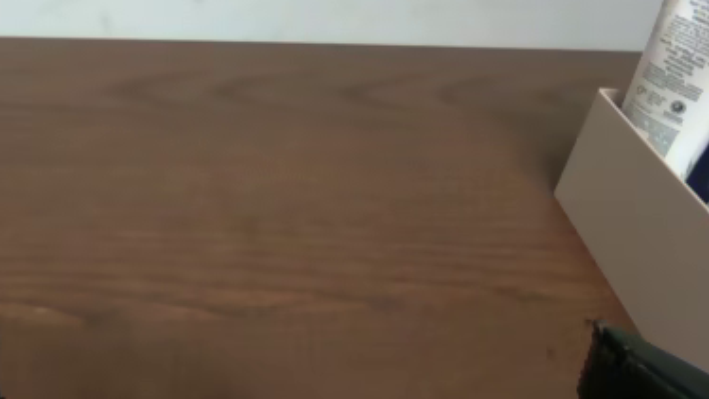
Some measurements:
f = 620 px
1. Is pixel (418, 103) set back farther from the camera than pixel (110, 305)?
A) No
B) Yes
B)
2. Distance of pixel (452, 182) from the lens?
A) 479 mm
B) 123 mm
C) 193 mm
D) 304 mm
A)
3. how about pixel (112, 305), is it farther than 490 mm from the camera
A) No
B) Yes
A)
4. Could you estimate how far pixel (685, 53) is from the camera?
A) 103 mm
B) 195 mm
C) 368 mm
C)
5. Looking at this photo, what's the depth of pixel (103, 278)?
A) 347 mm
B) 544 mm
A)
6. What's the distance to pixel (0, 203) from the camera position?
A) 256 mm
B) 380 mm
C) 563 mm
B)
